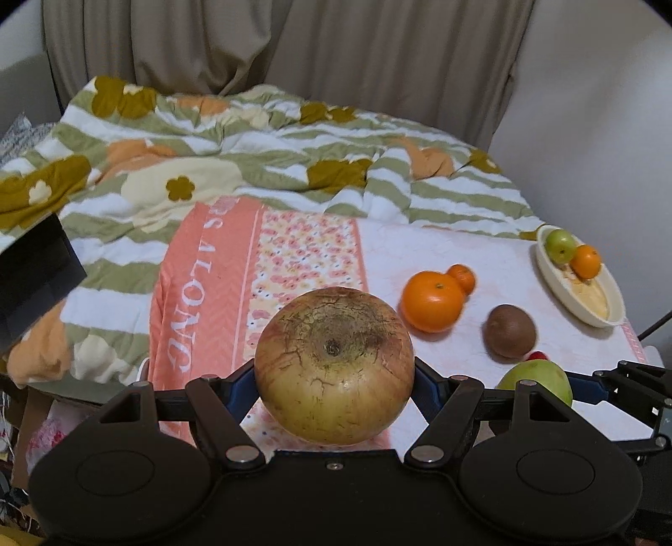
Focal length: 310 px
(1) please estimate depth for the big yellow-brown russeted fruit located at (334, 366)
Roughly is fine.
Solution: The big yellow-brown russeted fruit located at (334, 366) sits about 4 in away.
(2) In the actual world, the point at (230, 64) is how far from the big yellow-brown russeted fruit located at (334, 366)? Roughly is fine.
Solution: ~51 in
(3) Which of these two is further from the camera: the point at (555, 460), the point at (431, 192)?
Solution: the point at (431, 192)
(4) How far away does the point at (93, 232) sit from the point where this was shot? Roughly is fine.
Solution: About 20 in.
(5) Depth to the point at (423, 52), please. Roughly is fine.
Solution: About 41 in from the camera.
